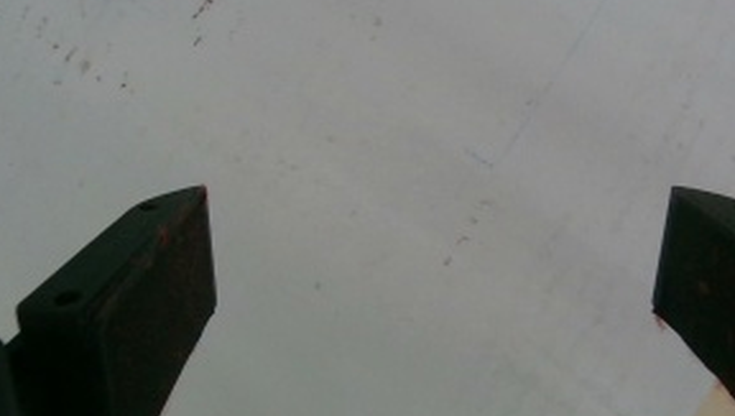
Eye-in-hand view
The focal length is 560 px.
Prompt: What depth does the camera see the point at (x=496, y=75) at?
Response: Approx. 9.3 inches.

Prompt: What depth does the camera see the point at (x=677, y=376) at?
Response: Approx. 8.6 inches.

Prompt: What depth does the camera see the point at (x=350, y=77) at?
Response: Approx. 9.7 inches.

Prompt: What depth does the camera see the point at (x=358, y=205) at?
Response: Approx. 9.5 inches.

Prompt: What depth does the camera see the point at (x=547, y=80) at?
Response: Approx. 9.2 inches.

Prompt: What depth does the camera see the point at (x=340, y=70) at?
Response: Approx. 9.7 inches.

